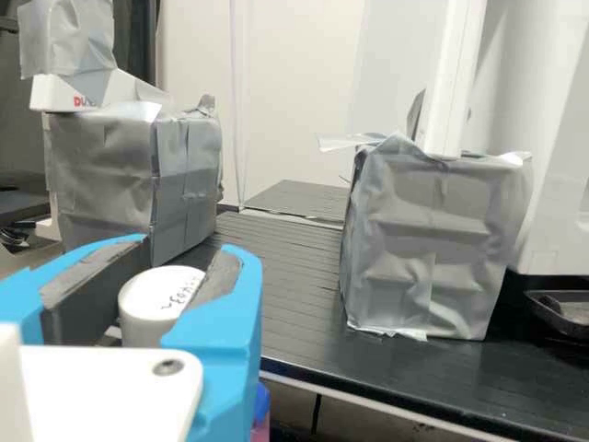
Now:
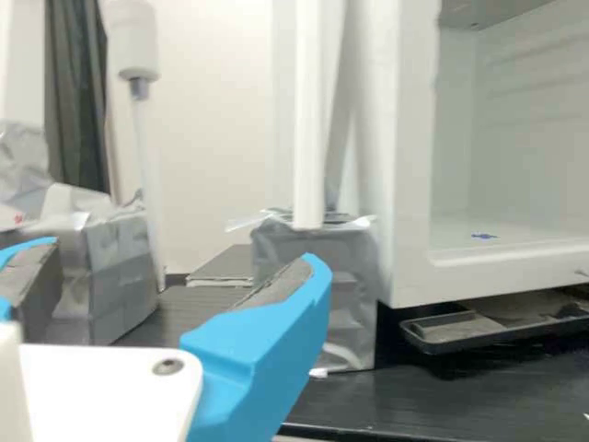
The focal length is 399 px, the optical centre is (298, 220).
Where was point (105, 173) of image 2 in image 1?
hidden
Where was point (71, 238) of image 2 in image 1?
[138, 132]
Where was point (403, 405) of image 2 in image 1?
[536, 393]
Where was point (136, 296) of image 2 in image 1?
[198, 213]
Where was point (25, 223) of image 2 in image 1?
[85, 107]
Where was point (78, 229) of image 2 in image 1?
[149, 122]
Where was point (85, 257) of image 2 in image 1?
[151, 158]
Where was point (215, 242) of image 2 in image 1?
[257, 177]
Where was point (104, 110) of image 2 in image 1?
[157, 16]
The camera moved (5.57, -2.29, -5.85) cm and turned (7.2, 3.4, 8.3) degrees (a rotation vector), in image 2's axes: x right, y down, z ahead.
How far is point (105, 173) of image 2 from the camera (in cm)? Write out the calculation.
In image 1: hidden, so can't triangulate
Estimated depth ≈ 113.4 cm
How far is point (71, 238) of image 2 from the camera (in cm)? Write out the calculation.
In image 1: (138, 132)
Lens distortion: small
Corrected for the turn = (138, 132) rotated by (-7.2, -3.4, -8.3) degrees = (105, 207)
Shift in x = 105 − 71 = 34 px
Pixels from centre = 105 − 298 = -193 px
Depth = (focal length × move right − pixels from centre × move ahead) ÷ shift = (399 × 5.57 − (-193) × (-5.85)) ÷ 34 = (2222.43 − 1129.05) ÷ 34 = 1093.38 ÷ 34 = 32.2 cm
